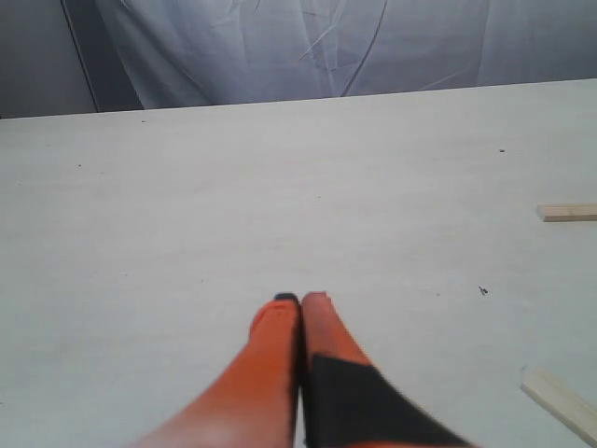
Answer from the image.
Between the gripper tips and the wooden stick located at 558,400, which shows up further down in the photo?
the wooden stick located at 558,400

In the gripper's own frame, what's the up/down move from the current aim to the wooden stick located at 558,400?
13.4 centimeters down

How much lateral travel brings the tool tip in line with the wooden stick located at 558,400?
15.3 centimeters right

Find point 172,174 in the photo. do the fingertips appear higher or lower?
lower

